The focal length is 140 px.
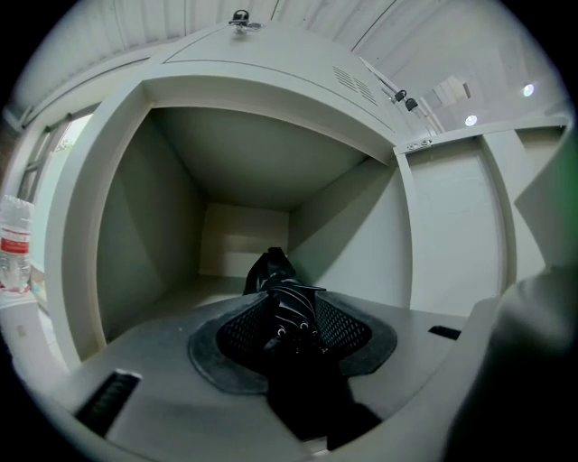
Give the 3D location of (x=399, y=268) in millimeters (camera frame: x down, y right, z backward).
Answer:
(42, 117, -119)

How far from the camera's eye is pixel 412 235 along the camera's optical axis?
9.7 cm

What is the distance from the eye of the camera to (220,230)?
40.8 cm

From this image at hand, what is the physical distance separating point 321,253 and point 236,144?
239 millimetres

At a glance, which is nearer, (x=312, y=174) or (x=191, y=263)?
(x=312, y=174)

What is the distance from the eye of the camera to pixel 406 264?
0.367 feet

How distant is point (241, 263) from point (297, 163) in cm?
34.4

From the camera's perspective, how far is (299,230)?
1.245 feet

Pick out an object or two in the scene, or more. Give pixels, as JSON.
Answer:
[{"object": "open locker", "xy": [135, 226]}, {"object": "folded black umbrella", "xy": [270, 268]}]

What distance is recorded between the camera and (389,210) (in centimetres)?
13.8

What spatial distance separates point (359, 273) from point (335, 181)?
168 millimetres

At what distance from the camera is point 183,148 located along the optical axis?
155 mm

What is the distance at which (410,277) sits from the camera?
10.6 centimetres

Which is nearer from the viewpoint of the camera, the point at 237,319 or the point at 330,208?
the point at 237,319

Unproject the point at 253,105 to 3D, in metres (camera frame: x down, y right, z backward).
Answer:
(-0.098, -0.029, -0.083)

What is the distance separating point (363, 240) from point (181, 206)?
1.058 ft

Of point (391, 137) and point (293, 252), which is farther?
point (293, 252)

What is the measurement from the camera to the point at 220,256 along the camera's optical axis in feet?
1.30
